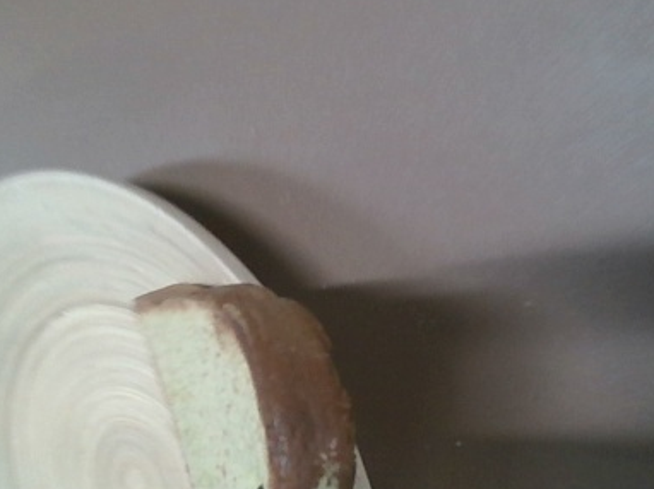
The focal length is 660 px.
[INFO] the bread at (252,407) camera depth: 145 millimetres
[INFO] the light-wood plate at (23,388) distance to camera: 346 millimetres
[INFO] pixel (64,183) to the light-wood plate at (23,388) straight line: 138 millimetres
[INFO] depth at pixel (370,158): 238 millimetres
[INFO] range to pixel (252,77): 263 millimetres
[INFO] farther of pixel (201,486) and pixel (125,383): pixel (125,383)
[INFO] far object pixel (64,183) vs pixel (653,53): pixel (64,183)
